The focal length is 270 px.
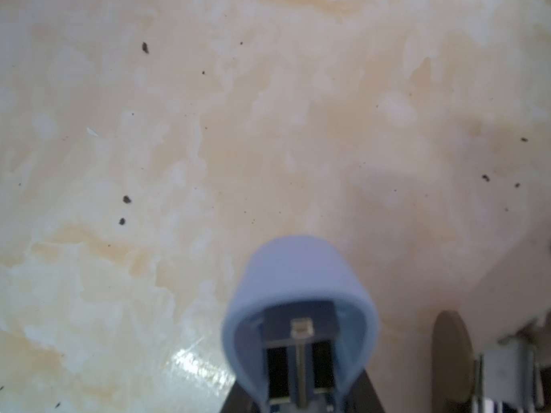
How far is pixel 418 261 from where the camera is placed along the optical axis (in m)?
0.105

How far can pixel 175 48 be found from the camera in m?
0.141

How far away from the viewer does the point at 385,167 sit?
0.370 feet

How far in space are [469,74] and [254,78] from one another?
98 mm

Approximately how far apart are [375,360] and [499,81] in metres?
0.123

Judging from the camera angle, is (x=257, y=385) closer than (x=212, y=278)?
Yes

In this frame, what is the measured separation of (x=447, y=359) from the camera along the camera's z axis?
85mm

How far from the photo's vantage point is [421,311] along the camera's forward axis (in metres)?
0.101

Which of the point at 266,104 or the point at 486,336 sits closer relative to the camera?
the point at 486,336

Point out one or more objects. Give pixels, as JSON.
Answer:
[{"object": "small blue stapler", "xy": [299, 276]}]

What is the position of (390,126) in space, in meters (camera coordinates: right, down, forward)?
(0.051, -0.034, 0.115)

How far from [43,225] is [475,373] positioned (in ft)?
0.604

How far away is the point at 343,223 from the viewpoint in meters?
0.113

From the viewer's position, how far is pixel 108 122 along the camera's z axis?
141 mm

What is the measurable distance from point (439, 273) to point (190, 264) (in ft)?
0.341

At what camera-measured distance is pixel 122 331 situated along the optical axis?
0.407 ft

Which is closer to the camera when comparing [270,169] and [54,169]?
[270,169]

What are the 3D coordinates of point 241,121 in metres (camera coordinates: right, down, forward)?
(-0.015, -0.038, 0.128)
